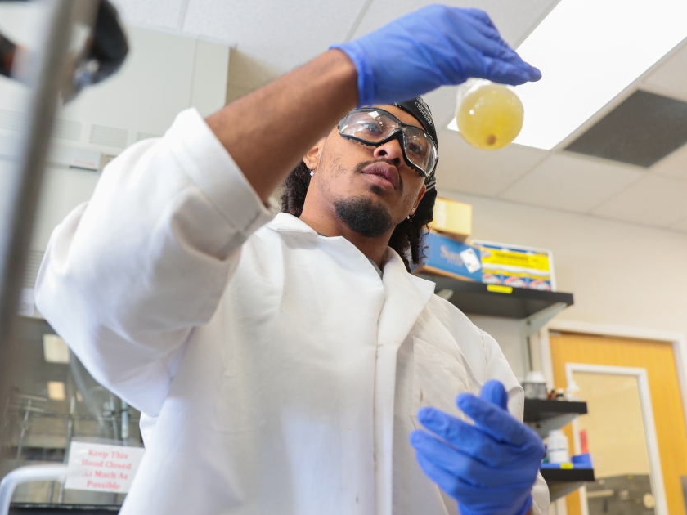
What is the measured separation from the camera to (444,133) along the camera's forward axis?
309cm

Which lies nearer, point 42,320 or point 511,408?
point 511,408

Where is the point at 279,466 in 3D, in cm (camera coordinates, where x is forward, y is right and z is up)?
(84, -8, -27)

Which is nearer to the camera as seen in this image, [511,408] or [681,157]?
[511,408]

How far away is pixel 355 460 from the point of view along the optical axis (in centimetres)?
85

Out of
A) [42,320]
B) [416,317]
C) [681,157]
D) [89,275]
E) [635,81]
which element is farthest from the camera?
[681,157]

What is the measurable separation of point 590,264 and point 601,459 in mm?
1128

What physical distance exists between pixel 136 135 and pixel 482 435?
1.92 metres

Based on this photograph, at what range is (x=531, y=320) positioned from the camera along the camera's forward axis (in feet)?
11.1

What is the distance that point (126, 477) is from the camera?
6.69ft

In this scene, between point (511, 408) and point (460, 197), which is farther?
point (460, 197)

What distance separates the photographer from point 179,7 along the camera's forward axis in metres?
2.44

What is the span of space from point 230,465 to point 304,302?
264mm

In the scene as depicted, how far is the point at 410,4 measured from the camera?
93.9 inches

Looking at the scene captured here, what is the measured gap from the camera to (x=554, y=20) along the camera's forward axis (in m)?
2.40

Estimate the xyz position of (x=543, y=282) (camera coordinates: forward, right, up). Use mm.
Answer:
(3208, 1012, -126)

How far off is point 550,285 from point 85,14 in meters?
3.15

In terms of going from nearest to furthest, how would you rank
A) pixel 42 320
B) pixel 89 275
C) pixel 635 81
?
1. pixel 89 275
2. pixel 42 320
3. pixel 635 81

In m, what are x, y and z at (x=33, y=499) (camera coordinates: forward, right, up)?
(2.06, -0.99, -0.78)

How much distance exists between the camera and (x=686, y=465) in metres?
3.42

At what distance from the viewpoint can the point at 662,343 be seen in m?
3.74

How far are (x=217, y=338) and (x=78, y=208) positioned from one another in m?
0.26

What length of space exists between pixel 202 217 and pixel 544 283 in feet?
9.38
